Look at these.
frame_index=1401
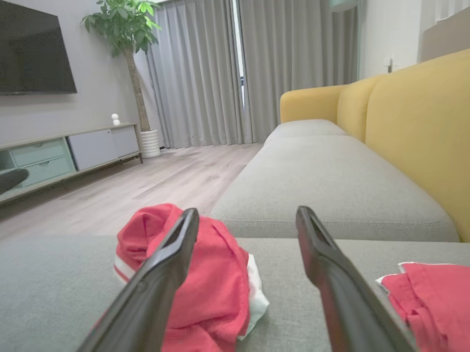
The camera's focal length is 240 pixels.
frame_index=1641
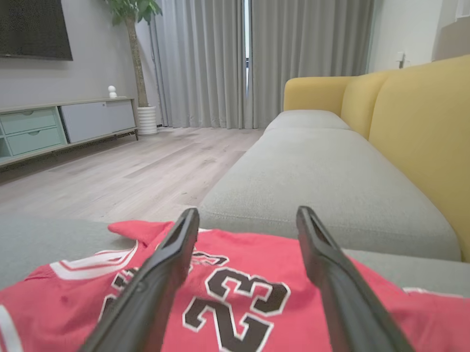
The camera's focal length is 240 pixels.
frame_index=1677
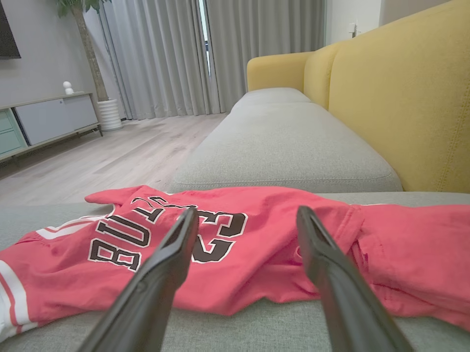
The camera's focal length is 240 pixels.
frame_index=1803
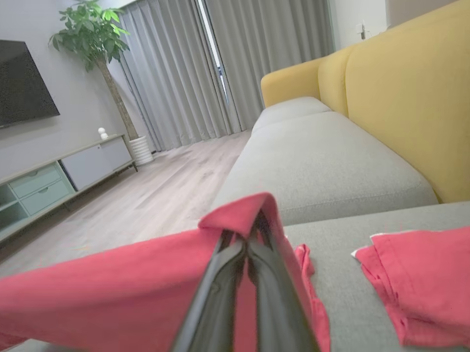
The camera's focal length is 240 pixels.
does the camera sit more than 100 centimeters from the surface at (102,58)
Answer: yes
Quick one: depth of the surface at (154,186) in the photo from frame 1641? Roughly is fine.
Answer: 158 centimeters
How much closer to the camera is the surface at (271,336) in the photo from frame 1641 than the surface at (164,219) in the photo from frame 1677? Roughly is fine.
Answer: 9 centimeters
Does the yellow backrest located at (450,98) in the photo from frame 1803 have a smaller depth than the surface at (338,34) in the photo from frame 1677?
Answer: yes
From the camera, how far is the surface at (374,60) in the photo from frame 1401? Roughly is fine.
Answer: 232 centimeters
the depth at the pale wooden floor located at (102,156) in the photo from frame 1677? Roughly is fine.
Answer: 210 centimeters
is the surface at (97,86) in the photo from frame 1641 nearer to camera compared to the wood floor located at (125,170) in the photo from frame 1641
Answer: no
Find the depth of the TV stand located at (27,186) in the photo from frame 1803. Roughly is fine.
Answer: 188 centimeters
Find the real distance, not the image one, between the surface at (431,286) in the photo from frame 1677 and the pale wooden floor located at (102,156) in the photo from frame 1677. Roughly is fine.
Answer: 232 centimeters
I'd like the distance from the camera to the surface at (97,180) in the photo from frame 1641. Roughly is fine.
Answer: 172 centimeters
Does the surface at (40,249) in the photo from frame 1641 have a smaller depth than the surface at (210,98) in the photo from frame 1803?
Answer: yes
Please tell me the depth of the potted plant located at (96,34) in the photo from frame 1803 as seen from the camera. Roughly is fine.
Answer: 291 centimeters
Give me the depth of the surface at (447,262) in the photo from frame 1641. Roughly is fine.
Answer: 32 centimeters
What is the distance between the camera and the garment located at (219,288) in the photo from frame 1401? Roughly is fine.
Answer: 22 centimeters
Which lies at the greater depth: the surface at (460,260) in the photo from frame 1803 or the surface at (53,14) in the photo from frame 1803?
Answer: the surface at (53,14) in the photo from frame 1803
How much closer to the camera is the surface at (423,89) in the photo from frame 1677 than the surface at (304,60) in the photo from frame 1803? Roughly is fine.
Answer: 278 centimeters
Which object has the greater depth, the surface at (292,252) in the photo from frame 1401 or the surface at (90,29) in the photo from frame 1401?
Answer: the surface at (90,29) in the photo from frame 1401
